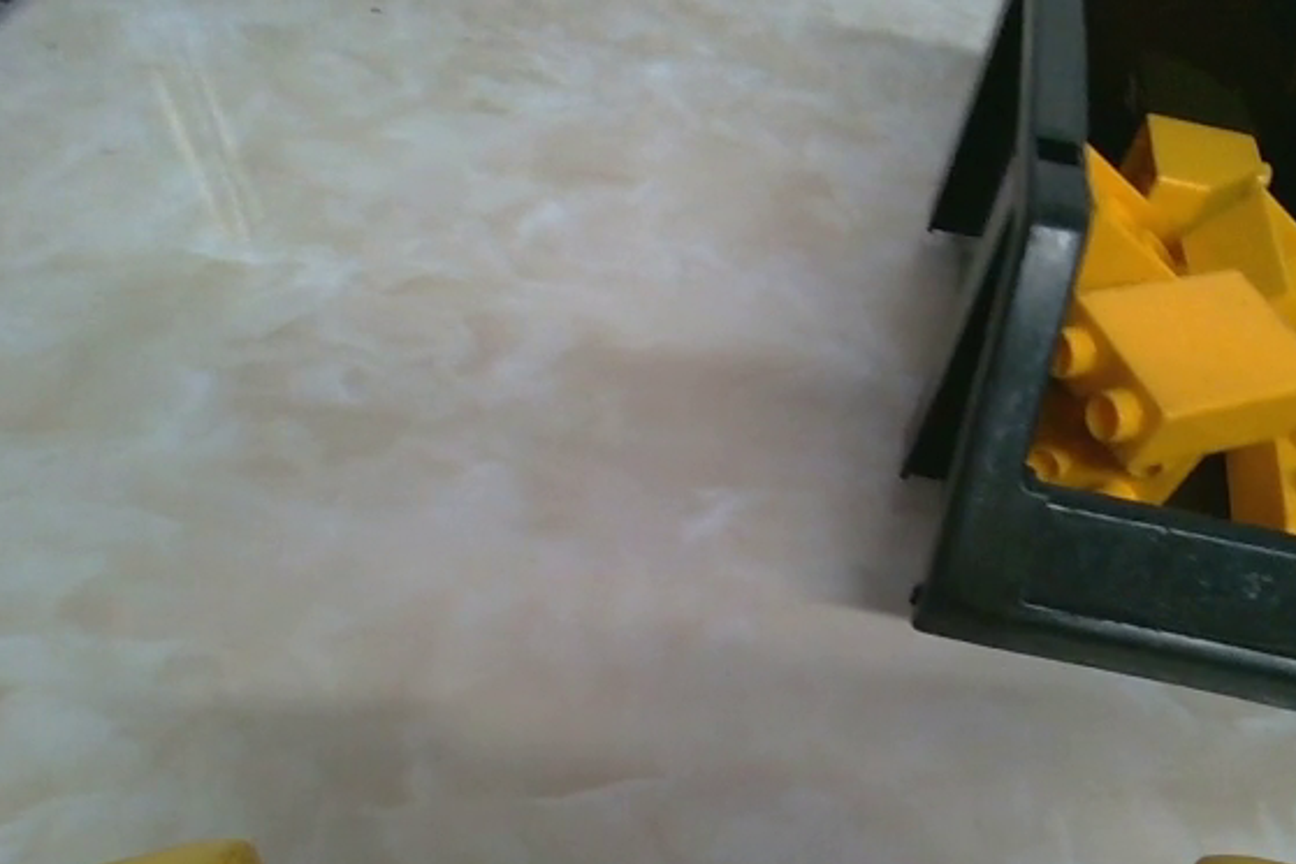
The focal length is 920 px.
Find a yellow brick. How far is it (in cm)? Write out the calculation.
Location: (1188, 369)
Opposite edges: (1078, 395), (1291, 333)
Size in pixels = sqrt((1291 - 1078)^2 + (395 - 333)^2) = 222 px
True size ≈ 4.0 cm
Distance = focal length * true size / size in pixels = 920 * 4.0 / 222 = 16.6 cm
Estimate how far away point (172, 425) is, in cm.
19.3
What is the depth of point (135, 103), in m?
0.25
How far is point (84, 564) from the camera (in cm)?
17.2
